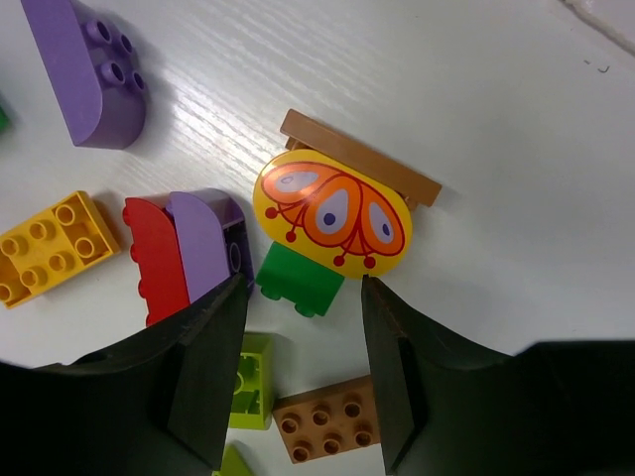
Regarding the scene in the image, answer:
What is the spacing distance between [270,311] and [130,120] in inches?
4.23

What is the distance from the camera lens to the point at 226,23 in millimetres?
168

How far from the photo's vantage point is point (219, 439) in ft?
0.367

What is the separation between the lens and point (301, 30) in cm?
16.5

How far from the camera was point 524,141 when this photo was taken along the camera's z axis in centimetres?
16.6

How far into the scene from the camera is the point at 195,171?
0.181m

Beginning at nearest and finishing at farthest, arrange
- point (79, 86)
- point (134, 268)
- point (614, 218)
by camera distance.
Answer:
point (79, 86) < point (614, 218) < point (134, 268)

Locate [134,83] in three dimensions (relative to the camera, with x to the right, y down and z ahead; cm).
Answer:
(-8.0, -6.6, 16.5)

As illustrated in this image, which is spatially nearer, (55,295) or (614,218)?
(614,218)

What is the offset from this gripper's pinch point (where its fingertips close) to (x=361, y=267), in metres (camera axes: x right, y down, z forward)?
(0.022, -0.007, 0.002)

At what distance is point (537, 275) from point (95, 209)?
20.3 cm

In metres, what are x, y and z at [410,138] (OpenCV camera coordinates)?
(0.039, -0.044, 0.170)

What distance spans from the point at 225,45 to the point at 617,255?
196 mm

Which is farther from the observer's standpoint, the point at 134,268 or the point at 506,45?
the point at 134,268

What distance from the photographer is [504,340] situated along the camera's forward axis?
183mm

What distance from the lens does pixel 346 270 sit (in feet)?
0.498

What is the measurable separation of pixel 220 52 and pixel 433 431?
0.168 meters

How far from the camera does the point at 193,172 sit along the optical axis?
0.181m

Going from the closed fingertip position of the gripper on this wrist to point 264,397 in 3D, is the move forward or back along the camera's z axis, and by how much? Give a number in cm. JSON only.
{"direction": "forward", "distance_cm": 2.9}

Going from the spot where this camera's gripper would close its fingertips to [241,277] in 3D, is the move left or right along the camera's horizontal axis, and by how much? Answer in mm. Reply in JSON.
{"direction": "left", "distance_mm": 24}

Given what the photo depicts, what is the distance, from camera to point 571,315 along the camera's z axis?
178 millimetres

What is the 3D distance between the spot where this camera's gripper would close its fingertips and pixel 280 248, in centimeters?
1.8

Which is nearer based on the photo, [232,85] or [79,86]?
[79,86]

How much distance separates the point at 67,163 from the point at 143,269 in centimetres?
7.3

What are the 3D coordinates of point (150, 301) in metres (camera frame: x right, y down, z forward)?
(-0.072, 0.027, 0.162)

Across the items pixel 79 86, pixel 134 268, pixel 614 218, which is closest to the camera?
pixel 79 86

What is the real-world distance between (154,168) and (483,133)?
0.150 metres
